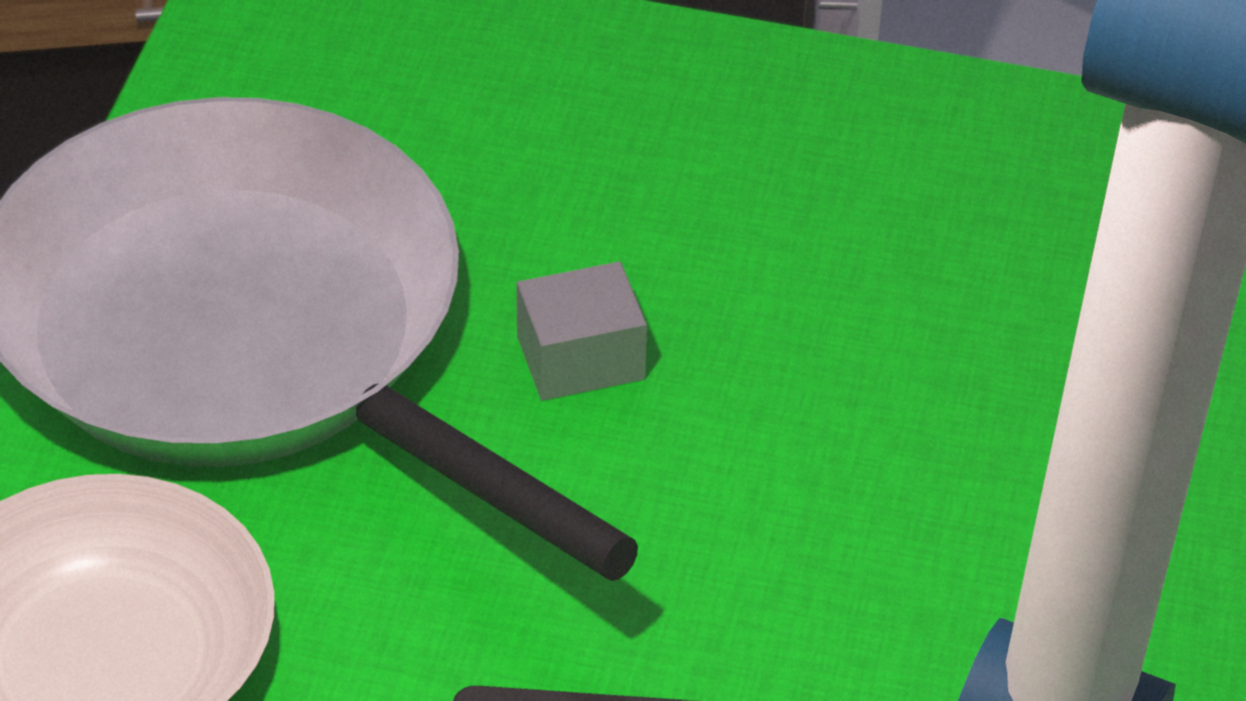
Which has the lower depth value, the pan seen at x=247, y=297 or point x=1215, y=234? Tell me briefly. Point x=1215, y=234 is nearer the lens.
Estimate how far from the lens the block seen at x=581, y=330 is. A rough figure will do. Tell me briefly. 156 cm.
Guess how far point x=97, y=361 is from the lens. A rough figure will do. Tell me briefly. That's 159 cm.
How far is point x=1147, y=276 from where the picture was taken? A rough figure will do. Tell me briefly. Approximately 105 cm.
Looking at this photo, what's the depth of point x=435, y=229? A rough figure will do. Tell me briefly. The camera is 161 cm from point x=435, y=229.
